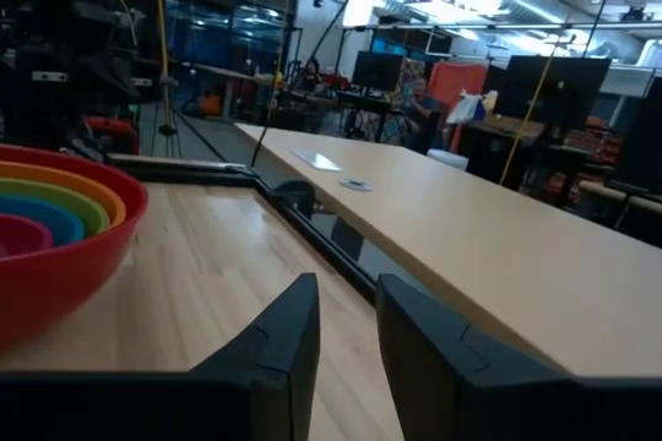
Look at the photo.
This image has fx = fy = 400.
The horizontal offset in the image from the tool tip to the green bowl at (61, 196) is 24.8 cm to the left.
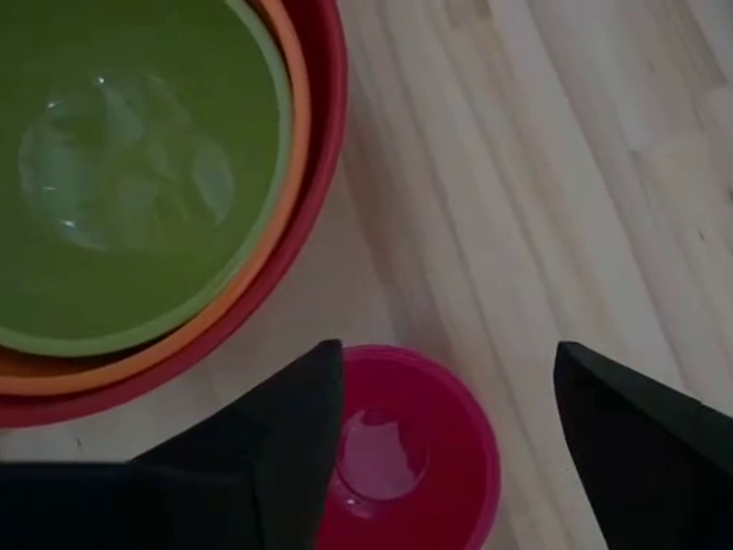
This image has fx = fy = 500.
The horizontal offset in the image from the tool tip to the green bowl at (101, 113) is 17.6 cm to the left.
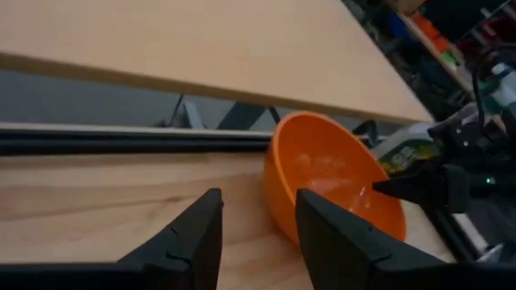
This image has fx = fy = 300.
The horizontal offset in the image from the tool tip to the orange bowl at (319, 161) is 11.8 cm to the right.
